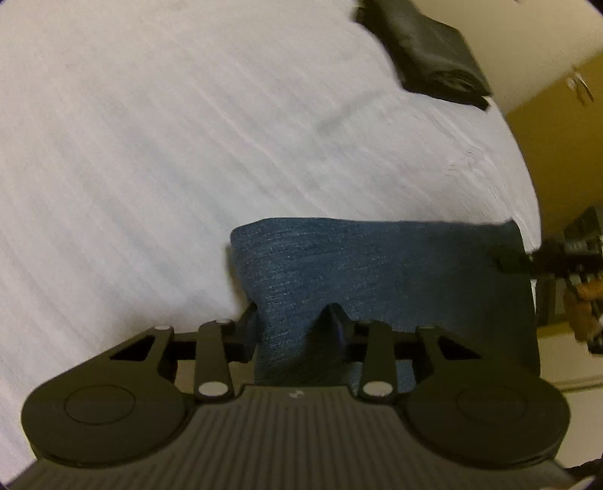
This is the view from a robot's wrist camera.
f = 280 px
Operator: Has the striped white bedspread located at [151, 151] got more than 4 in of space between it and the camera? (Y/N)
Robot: Y
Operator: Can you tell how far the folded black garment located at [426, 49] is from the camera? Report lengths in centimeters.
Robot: 35 cm
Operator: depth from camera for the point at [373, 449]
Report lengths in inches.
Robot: 2 in
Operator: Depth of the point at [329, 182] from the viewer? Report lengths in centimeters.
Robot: 25 cm
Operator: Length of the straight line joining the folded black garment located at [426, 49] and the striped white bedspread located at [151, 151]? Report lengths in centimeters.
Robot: 46 cm
